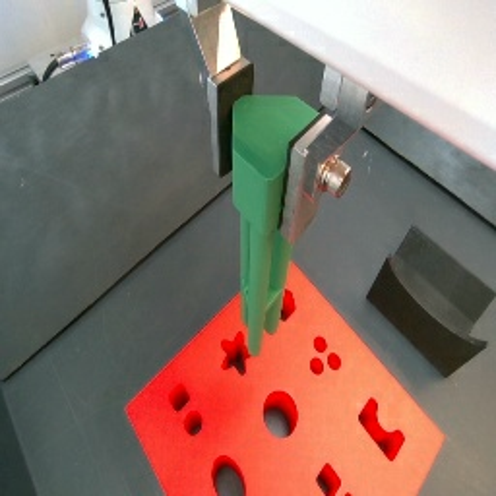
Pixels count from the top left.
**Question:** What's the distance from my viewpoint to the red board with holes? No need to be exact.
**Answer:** 30 cm

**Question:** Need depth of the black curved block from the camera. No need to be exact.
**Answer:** 42 cm

